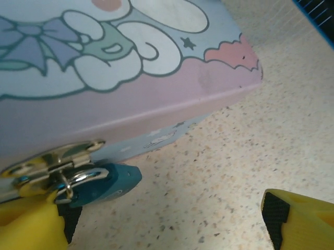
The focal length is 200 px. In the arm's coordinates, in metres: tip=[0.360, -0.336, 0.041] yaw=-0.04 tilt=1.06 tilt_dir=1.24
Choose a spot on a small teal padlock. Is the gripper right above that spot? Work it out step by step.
Small teal padlock: pixel (112, 183)
Spot straight below the gripper: (147, 207)
Offset right in the picture ≈ -0.028 m
Offset up in the picture ≈ 0.002 m
Picture right, in the arm's axes = (cos(yaw), sin(yaw)) = (cos(-0.04), sin(-0.04)) = (0.999, -0.040)
Picture up, in the arm's axes = (-sin(yaw), cos(yaw)) = (0.040, 0.999)
Move = offset right × picture right + offset up × picture up = -0.028 × (0.999, -0.040) + 0.002 × (0.040, 0.999) = (-0.028, 0.003) m
Target = tip + move = (0.360, -0.336) + (-0.028, 0.003) = (0.332, -0.333) m
Length of the move = √((-0.028)² + 0.003²) = 0.028 m
Lined up (within 0.02 m)? 0.028 ≥ 0.02, so no
